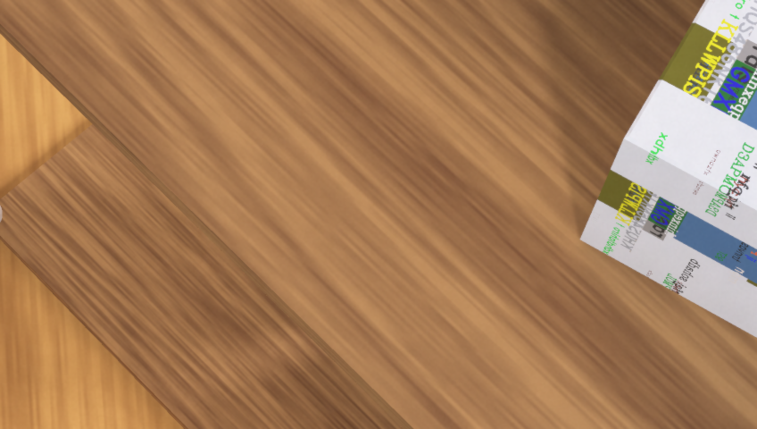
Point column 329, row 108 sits 0.446 meters from the camera.
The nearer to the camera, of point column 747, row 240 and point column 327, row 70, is point column 747, row 240.
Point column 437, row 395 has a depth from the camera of 0.416 meters.
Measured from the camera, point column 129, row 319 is 0.705 meters away.
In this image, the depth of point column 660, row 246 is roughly 0.412 meters.
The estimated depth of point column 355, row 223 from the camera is 0.433 meters.
